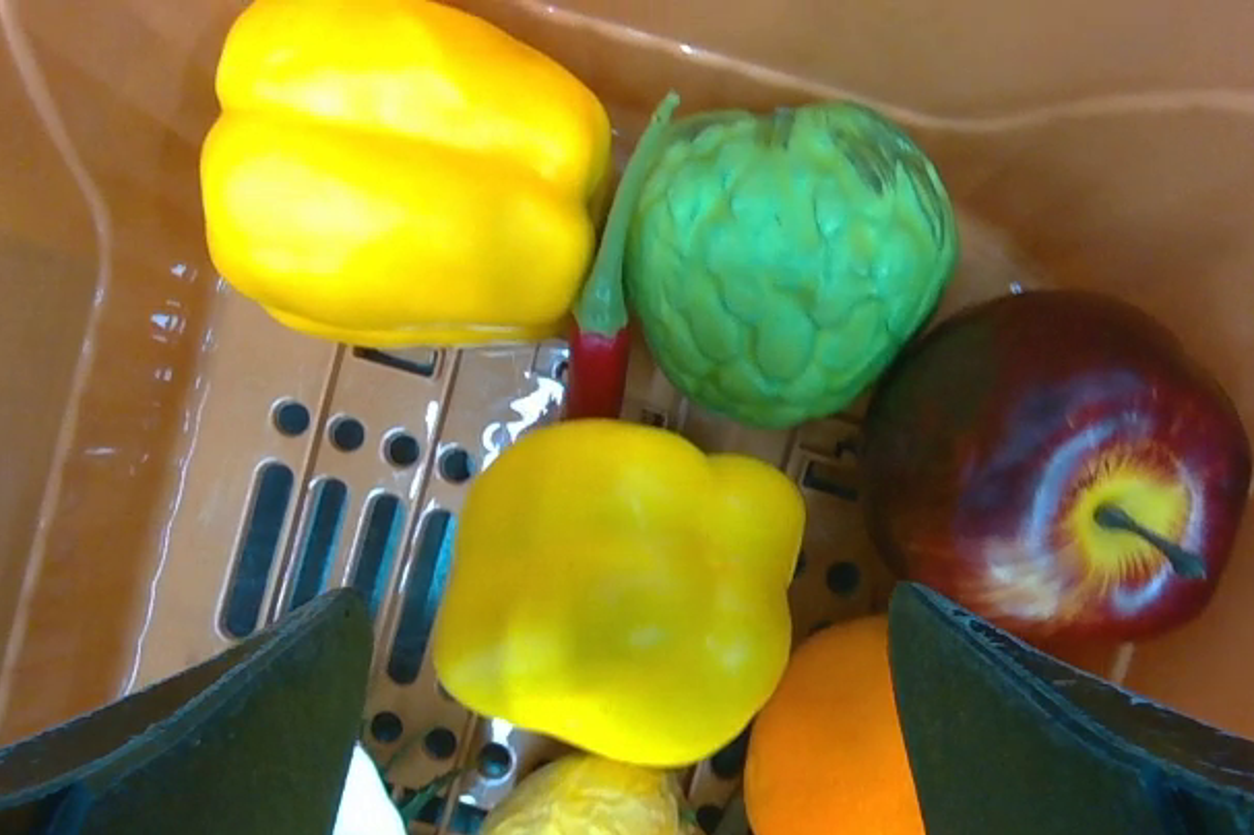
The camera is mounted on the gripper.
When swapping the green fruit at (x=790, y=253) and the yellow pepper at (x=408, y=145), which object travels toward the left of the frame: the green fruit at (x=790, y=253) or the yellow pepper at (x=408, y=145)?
the green fruit
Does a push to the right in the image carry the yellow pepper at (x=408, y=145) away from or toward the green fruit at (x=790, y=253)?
toward
